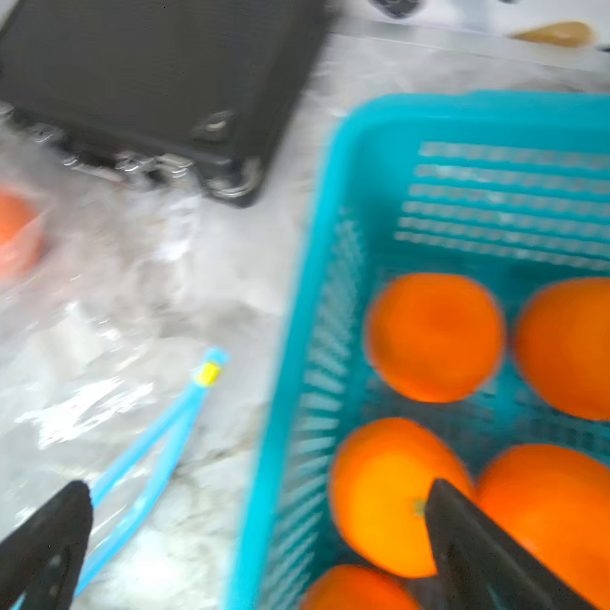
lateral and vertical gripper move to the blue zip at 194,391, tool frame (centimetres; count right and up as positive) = [-5.1, -8.8]
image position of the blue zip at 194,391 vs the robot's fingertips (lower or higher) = higher
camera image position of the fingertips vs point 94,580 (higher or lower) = higher
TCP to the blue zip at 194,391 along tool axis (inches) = 5.8
